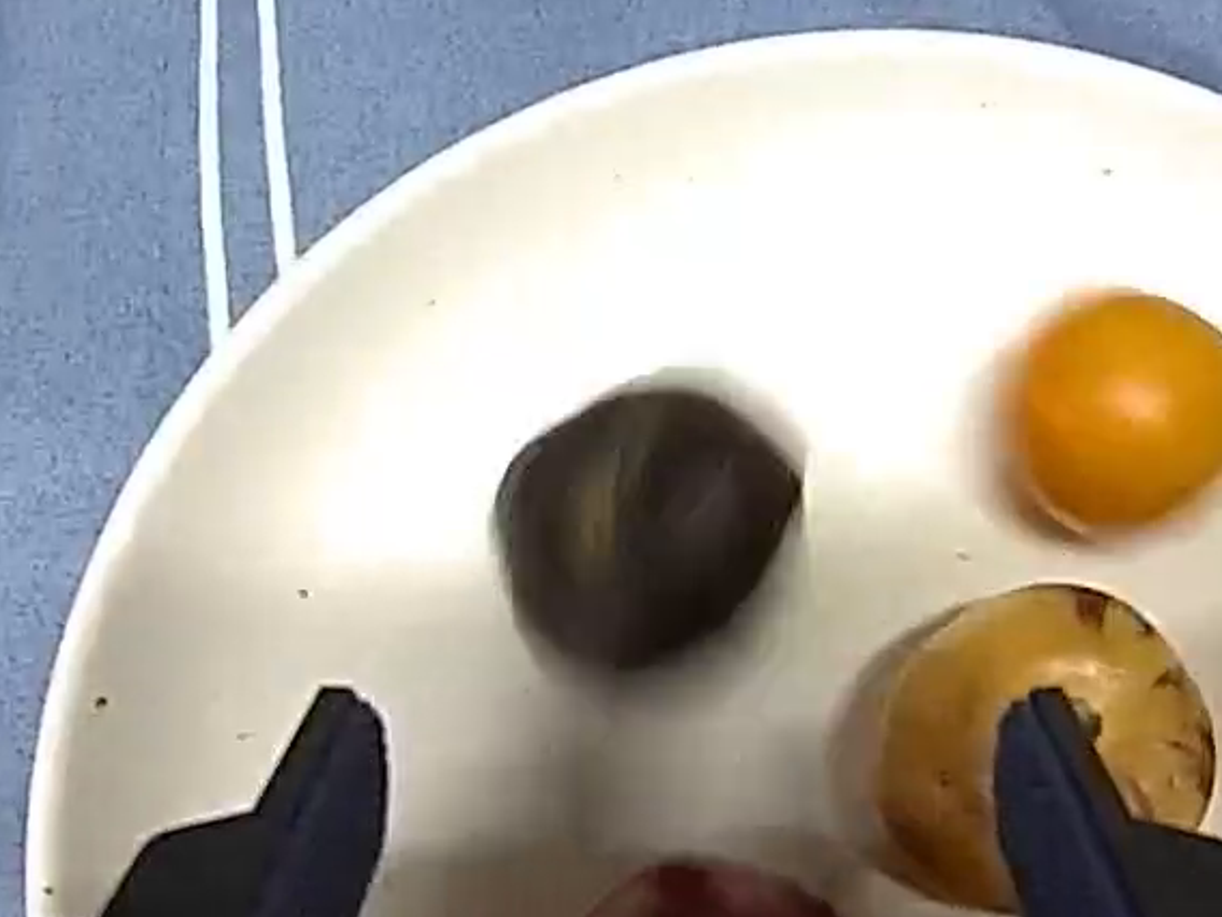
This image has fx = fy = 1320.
### If motion from the orange @ (x=1132, y=412)'s position to the dark fruit @ (x=648, y=524)'s position continued one more equal step, would it end up to the right or left of the dark fruit @ (x=648, y=524)?
left

### If paper is unrolled rightward across the image from beyond both, which of the dark fruit @ (x=648, y=524) or the speckled yellow fruit @ (x=951, y=737) vanishes under it first?
the dark fruit

### Within the frame, could more equal-width items be lined up side by side to the left of the orange @ (x=1132, y=412) than to its right?
yes

